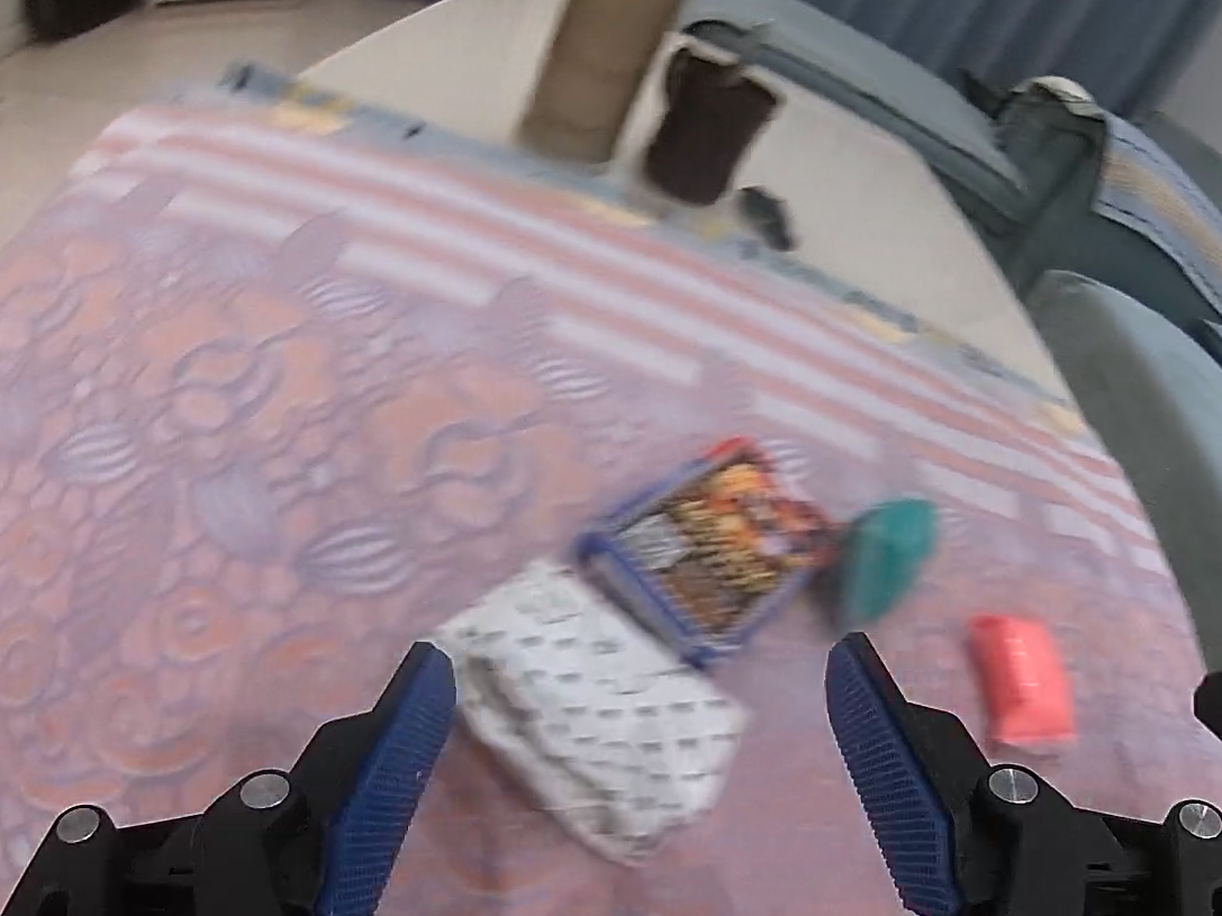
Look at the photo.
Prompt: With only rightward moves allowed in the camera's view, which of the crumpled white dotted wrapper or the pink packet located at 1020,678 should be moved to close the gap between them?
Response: the crumpled white dotted wrapper

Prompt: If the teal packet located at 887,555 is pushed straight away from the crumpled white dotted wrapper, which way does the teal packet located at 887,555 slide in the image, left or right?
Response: right

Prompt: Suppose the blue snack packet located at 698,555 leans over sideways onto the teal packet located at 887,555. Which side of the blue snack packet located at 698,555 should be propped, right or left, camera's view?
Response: right

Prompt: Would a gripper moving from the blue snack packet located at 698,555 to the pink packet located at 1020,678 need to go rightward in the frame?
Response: yes

